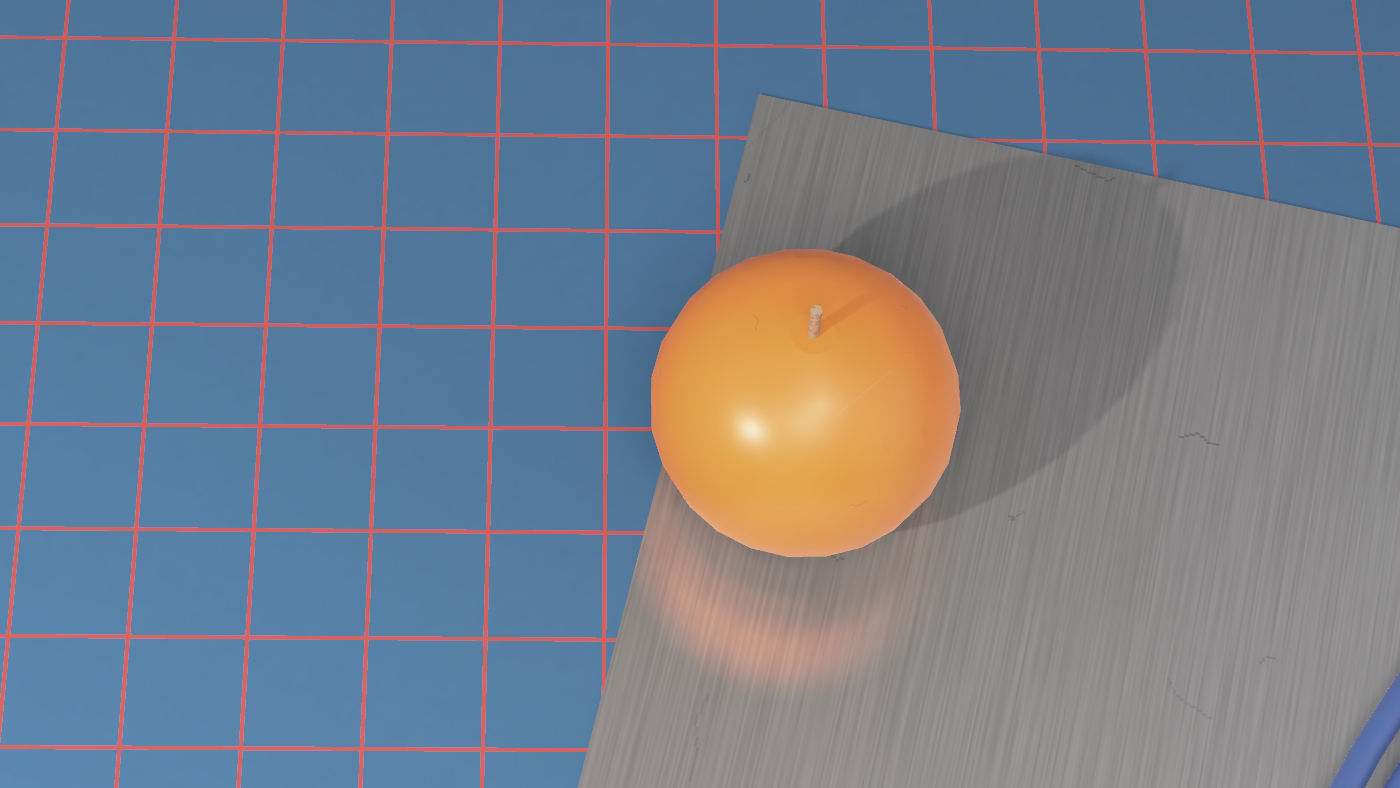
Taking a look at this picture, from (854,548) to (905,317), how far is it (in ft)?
0.17

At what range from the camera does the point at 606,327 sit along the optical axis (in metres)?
0.79

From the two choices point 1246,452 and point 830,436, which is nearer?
point 830,436

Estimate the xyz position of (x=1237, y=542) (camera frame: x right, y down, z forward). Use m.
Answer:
(0.120, 0.033, 0.768)

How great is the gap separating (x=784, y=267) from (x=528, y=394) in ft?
0.26

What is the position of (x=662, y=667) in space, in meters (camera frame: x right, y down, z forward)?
(-0.008, 0.060, 0.749)

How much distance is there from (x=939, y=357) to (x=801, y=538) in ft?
0.16

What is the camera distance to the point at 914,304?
734mm

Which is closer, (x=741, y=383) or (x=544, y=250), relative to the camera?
(x=741, y=383)

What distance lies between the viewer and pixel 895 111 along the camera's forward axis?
2.688ft

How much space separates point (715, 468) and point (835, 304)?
0.04m

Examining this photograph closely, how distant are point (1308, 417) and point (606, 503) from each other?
0.531ft

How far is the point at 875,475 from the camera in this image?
0.72 metres

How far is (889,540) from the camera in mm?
765

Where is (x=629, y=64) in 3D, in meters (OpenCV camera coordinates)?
(-0.017, -0.079, 0.823)

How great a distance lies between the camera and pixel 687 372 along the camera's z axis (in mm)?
725

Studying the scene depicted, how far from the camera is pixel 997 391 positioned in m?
0.78

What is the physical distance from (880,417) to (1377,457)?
5.21 inches

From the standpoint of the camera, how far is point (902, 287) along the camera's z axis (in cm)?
73.7

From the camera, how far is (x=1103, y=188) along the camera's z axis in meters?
0.81
